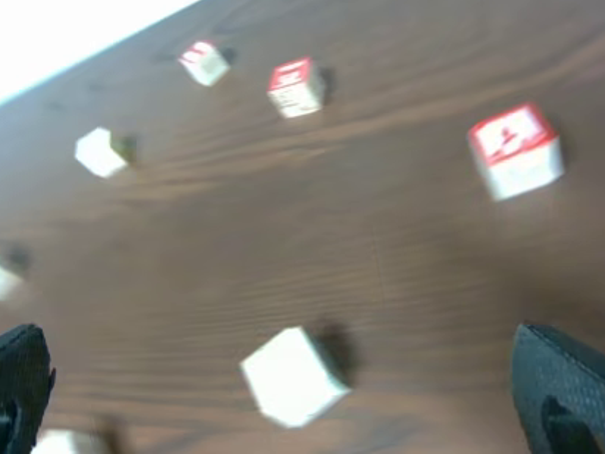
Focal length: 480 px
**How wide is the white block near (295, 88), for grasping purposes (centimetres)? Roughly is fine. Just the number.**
4

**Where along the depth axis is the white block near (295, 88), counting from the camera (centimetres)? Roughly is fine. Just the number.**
36

